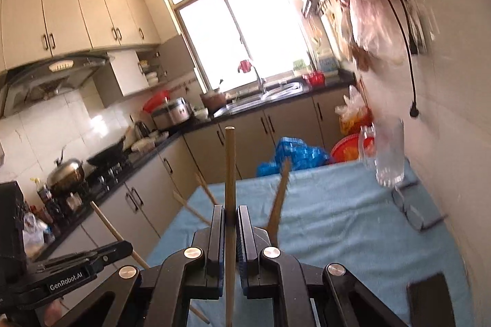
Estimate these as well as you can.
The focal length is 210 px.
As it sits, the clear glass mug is 5.7 inches tall.
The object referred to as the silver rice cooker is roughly 13.8 inches long.
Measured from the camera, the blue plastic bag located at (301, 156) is 33.1 inches away.
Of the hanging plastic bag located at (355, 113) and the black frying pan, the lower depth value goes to the hanging plastic bag.
